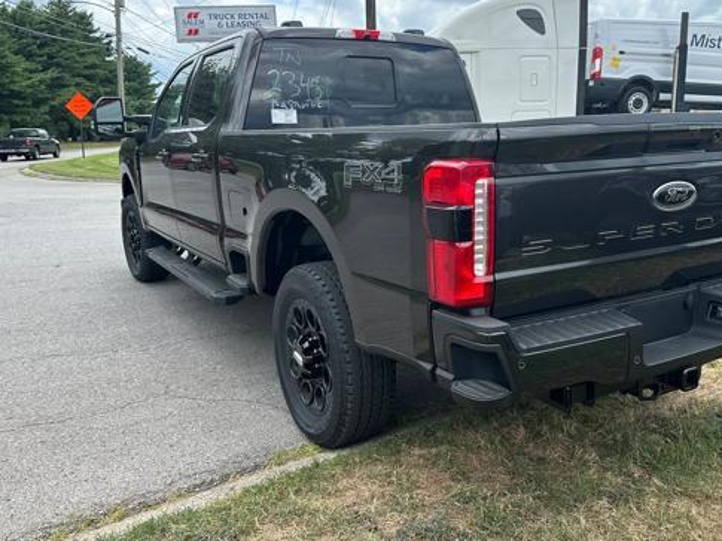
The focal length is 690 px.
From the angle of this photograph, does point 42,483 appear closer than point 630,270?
No

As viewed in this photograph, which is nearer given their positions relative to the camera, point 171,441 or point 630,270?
point 630,270

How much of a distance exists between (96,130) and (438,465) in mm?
4054

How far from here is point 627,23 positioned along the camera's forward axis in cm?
1448

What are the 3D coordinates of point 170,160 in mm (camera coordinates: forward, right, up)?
(5095, -1371, 797)

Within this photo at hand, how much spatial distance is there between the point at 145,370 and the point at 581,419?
2.77m

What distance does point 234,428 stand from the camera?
12.1ft

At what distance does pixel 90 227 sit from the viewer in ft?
35.6

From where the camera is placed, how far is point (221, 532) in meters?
2.62

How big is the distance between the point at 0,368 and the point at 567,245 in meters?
3.91

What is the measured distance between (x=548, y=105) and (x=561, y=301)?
1061 centimetres

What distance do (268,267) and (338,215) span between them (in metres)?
0.98

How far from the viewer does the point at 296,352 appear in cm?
338

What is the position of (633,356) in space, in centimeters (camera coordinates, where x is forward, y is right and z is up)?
(240, 96, -30)

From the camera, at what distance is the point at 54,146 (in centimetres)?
3828

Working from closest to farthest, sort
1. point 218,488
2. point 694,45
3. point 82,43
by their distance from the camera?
point 218,488 < point 694,45 < point 82,43

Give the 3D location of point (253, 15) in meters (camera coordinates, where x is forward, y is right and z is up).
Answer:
(30.14, -4.62, 11.02)

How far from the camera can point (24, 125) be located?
5403 cm

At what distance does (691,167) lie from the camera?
262 centimetres

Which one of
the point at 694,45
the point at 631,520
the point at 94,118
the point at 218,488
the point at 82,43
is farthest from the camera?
the point at 82,43

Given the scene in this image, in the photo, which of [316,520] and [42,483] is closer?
[316,520]

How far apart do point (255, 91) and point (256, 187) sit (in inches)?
34.0

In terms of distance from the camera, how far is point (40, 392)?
427cm
